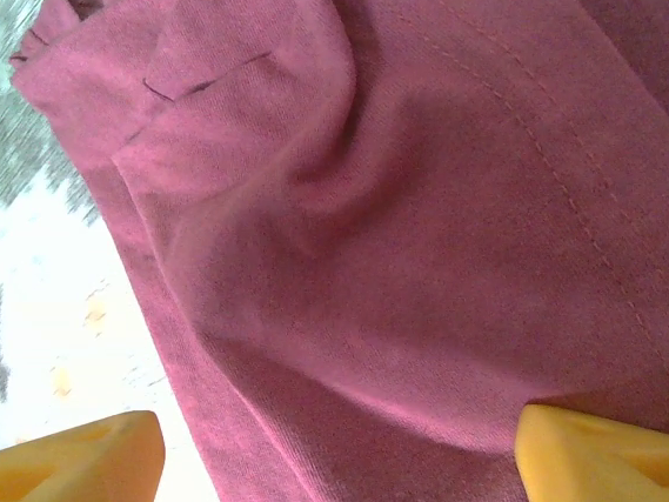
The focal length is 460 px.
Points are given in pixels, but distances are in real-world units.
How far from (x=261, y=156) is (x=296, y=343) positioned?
45 millimetres

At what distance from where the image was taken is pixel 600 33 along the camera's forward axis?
3.15 inches

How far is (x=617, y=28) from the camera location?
0.080 m

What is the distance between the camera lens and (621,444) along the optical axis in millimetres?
71

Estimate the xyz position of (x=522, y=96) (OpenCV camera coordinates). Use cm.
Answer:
(3.5, -2.9, 8.5)

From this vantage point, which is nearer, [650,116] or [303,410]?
[650,116]

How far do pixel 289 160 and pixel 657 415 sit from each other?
85 mm

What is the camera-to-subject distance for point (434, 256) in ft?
0.307

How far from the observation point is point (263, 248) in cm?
10.4

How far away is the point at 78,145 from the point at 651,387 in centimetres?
15.9

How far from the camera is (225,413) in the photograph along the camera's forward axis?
12.2 centimetres

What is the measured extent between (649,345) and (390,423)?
0.167 feet

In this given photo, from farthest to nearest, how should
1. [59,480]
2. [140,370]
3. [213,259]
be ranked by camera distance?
[140,370] > [213,259] > [59,480]

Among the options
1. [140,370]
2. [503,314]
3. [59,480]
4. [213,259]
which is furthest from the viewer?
[140,370]

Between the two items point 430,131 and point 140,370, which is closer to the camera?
point 430,131

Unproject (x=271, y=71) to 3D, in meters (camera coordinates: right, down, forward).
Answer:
(-0.015, -0.043, 0.110)

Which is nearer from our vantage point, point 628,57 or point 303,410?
point 628,57

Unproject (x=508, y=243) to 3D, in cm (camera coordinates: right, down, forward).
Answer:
(3.3, -0.1, 8.7)

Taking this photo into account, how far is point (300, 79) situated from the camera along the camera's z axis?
10.6 centimetres

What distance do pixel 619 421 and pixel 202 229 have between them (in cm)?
9.5

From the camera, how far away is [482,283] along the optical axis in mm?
89

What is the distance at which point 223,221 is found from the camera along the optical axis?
0.108m

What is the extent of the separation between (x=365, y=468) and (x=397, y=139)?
0.230 ft
